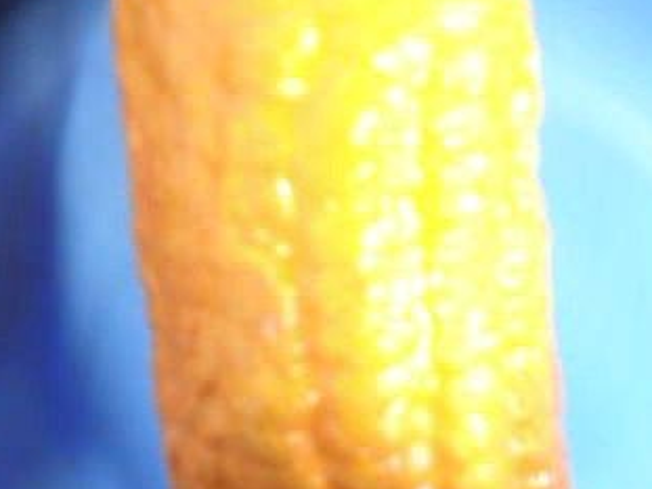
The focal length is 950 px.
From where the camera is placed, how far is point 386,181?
0.085 metres

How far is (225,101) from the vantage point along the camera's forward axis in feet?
0.283

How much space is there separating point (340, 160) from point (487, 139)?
0.048 ft

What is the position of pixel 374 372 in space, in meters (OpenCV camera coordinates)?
(0.004, 0.012, 0.086)

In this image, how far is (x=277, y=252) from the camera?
86 millimetres

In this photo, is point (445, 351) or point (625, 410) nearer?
point (445, 351)

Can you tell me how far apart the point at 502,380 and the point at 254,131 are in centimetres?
3.3

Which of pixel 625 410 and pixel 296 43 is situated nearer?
pixel 296 43

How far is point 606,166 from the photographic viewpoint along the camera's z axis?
24.7 centimetres

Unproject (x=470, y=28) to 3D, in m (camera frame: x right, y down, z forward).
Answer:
(0.013, -0.020, 0.088)

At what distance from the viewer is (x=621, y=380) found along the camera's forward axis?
24.1 centimetres

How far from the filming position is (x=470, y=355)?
0.287ft

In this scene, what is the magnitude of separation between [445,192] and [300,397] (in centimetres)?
2.3

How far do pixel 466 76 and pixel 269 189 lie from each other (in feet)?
0.068

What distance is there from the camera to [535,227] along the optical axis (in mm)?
94

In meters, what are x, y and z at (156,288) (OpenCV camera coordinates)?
(-0.017, 0.004, 0.094)

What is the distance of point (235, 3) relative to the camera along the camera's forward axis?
3.38 inches

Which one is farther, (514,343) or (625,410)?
(625,410)

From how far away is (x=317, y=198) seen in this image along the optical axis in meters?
0.085
